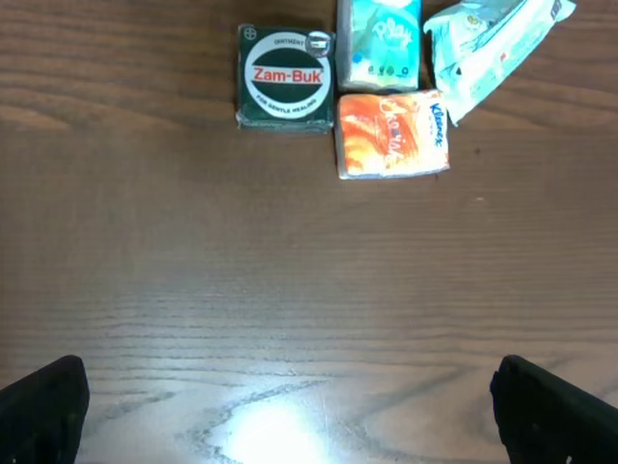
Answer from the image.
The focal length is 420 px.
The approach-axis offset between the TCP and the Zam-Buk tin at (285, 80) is 214 millimetres.
